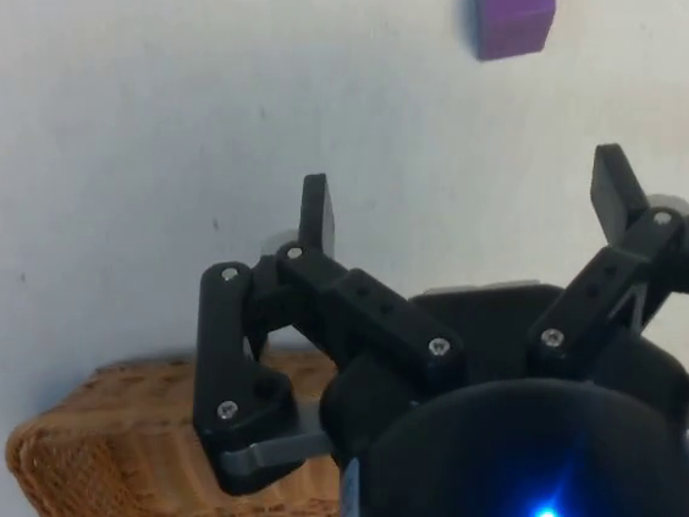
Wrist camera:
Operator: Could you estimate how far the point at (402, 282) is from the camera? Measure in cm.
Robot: Depth: 41.9 cm.
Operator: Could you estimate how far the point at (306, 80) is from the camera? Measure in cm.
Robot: Depth: 34.8 cm.
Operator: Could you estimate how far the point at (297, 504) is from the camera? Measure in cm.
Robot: Depth: 51.5 cm.
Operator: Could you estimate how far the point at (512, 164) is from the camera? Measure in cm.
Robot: Depth: 37.5 cm.
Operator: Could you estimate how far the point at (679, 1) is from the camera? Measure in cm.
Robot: Depth: 33.0 cm.
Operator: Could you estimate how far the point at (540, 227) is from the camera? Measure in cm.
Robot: Depth: 39.8 cm.
